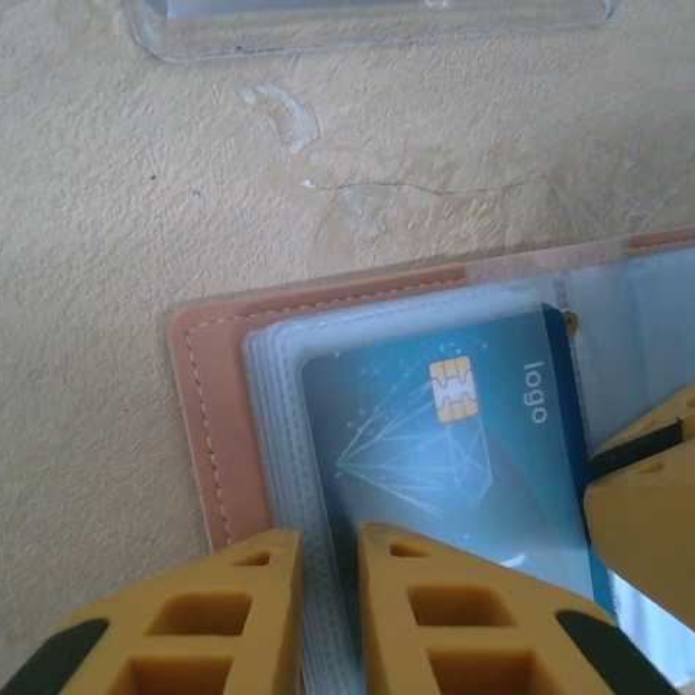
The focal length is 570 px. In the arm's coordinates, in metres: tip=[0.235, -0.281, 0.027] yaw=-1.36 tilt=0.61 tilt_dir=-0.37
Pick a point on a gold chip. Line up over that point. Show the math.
Gold chip: pixel (452, 388)
Spot straight below the gripper: (325, 549)
Offset right in the picture ≈ 0.022 m
Offset up in the picture ≈ 0.027 m
Picture right, in the arm's axes = (cos(yaw), sin(yaw)) = (cos(-1.36), sin(-1.36)) = (0.209, -0.978)
Picture up, in the arm's axes = (-sin(yaw), cos(yaw)) = (0.978, 0.209)
Move = offset right * picture right + offset up * picture up = 0.022 * (0.209, -0.978) + 0.027 * (0.978, 0.209) = (0.031, -0.016) m
Target = tip + move = (0.235, -0.281) + (0.031, -0.016) = (0.266, -0.297) m
Distance to move = sqrt(0.031^2 + (-0.016)^2) = 0.035 m
Already lined up (within 0.02 m)? 0.035 >= 0.02, so no
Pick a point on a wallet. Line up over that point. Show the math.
Wallet: pixel (212, 420)
Spot straight below the gripper: (325, 549)
Offset right in the picture ≈ -0.018 m
Offset up in the picture ≈ 0.021 m
Picture right, in the arm's axes = (cos(yaw), sin(yaw)) = (cos(-1.36), sin(-1.36)) = (0.209, -0.978)
Picture up, in the arm's axes = (-sin(yaw), cos(yaw)) = (0.978, 0.209)
Move = offset right * picture right + offset up * picture up = -0.018 * (0.209, -0.978) + 0.021 * (0.978, 0.209) = (0.017, 0.022) m
Target = tip + move = (0.235, -0.281) + (0.017, 0.022) = (0.252, -0.259) m
Distance to move = sqrt(0.017^2 + 0.022^2) = 0.028 m
Already lined up (within 0.02 m)? 0.028 >= 0.02, so no
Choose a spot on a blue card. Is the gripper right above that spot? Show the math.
Blue card: pixel (443, 449)
Spot straight below the gripper: (325, 549)
Offset right in the picture ≈ 0.021 m
Offset up in the picture ≈ 0.016 m
Picture right, in the arm's axes = (cos(yaw), sin(yaw)) = (cos(-1.36), sin(-1.36)) = (0.209, -0.978)
Picture up, in the arm's axes = (-sin(yaw), cos(yaw)) = (0.978, 0.209)
Move = offset right * picture right + offset up * picture up = 0.021 * (0.209, -0.978) + 0.016 * (0.978, 0.209) = (0.020, -0.017) m
Target = tip + move = (0.235, -0.281) + (0.020, -0.017) = (0.255, -0.298) m
Distance to move = sqrt(0.020^2 + (-0.017)^2) = 0.026 m
Lined up (within 0.02 m)? 0.026 >= 0.02, so no
